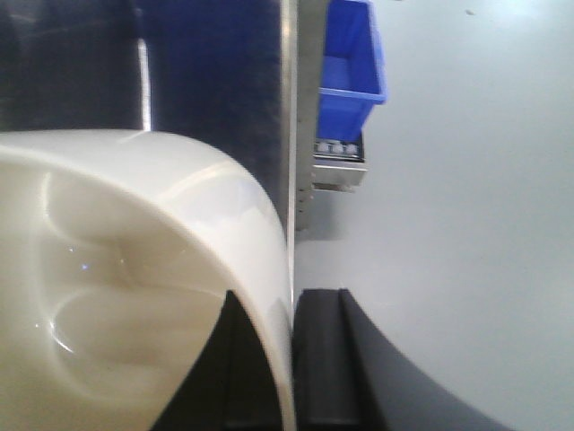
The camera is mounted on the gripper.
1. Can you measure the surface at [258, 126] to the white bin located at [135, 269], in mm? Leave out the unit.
244
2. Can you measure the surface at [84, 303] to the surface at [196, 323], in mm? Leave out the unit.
41
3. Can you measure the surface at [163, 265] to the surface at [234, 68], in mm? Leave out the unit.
300
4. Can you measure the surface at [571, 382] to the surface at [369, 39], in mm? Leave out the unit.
963
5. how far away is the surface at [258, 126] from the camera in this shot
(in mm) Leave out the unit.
394
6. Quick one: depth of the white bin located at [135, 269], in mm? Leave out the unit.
170
